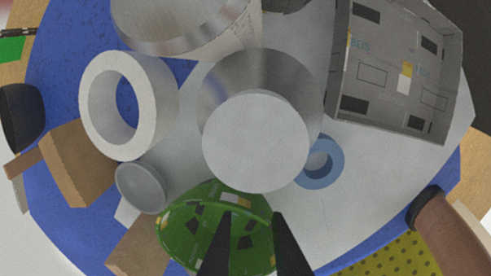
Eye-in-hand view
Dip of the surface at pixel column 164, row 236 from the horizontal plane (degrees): 81°
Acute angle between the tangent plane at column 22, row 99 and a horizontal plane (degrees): 84°
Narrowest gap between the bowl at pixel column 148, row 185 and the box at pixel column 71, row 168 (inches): 0.2 inches
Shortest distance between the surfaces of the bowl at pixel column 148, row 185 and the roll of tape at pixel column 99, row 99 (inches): 0.6 inches
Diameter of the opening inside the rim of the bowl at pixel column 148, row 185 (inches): 2.9 inches
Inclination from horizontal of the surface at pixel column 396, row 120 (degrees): 0°
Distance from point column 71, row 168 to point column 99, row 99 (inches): 3.5 inches
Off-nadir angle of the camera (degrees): 21°
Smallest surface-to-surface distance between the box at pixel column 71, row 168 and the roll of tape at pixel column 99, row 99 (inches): 1.1 inches
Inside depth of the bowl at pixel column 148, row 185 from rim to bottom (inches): 0.9 inches
